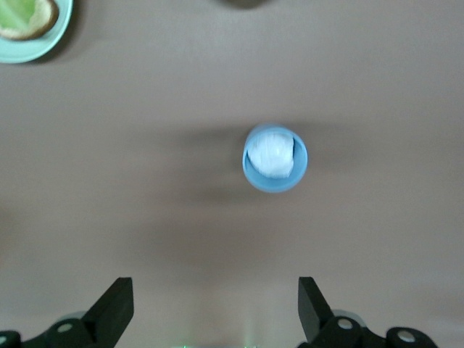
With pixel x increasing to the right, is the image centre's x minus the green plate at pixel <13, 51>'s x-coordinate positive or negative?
Positive.
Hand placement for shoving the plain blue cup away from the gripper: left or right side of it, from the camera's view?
Left.
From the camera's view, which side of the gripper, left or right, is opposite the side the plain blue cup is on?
Left.
